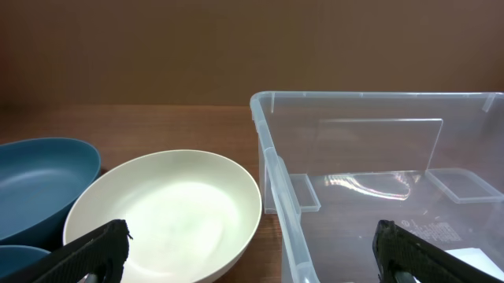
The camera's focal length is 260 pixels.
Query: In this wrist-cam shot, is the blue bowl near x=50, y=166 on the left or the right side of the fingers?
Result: left
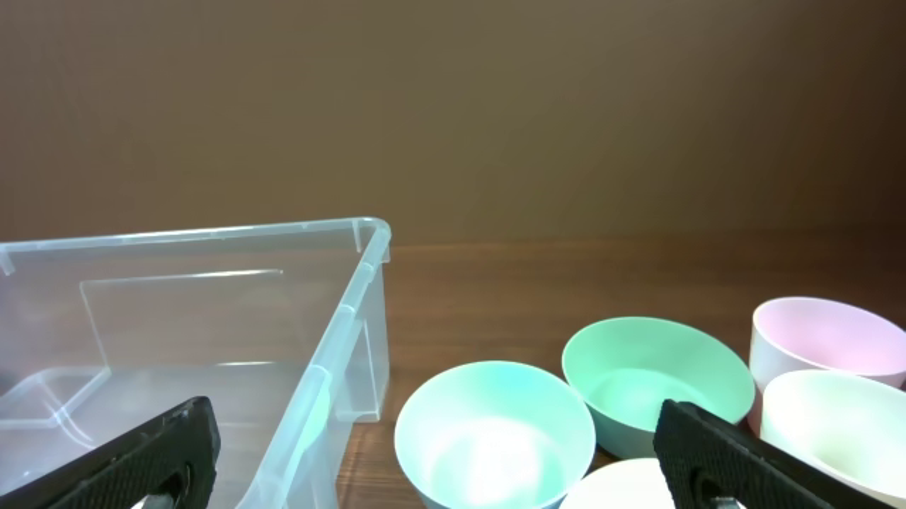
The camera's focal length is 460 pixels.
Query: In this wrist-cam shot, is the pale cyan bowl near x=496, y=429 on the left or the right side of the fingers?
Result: right
